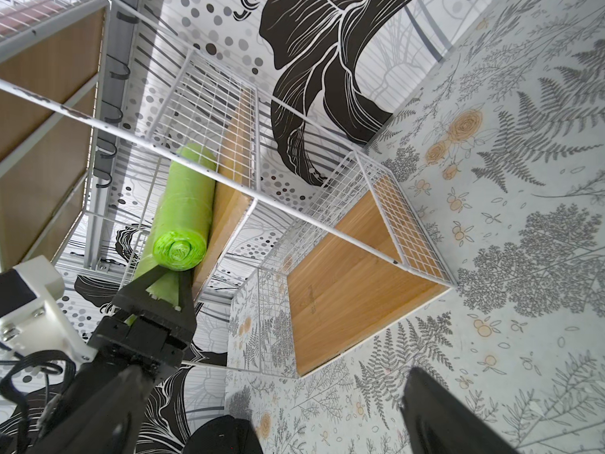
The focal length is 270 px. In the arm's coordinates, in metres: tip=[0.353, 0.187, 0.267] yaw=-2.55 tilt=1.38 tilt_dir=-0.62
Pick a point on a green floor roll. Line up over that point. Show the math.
Green floor roll: pixel (183, 214)
Where the gripper would land: (587, 428)
Gap right in the picture ≈ -0.103 m
Gap up in the picture ≈ 0.142 m
Picture right, in the arm's axes = (cos(yaw), sin(yaw)) = (cos(-2.55), sin(-2.55)) = (-0.830, -0.558)
Picture up, in the arm's axes = (-sin(yaw), cos(yaw)) = (0.558, -0.830)
Move = gap right × picture right + gap up × picture up = -0.103 × (-0.830, -0.558) + 0.142 × (0.558, -0.830) = (0.165, -0.060) m
New position = tip + move = (0.353, 0.187) + (0.165, -0.060) = (0.518, 0.127) m
Distance to move = √(0.165² + (-0.060)²) = 0.176 m
Lined up before moving (within 0.02 m)? 0.176 ≥ 0.02, so no
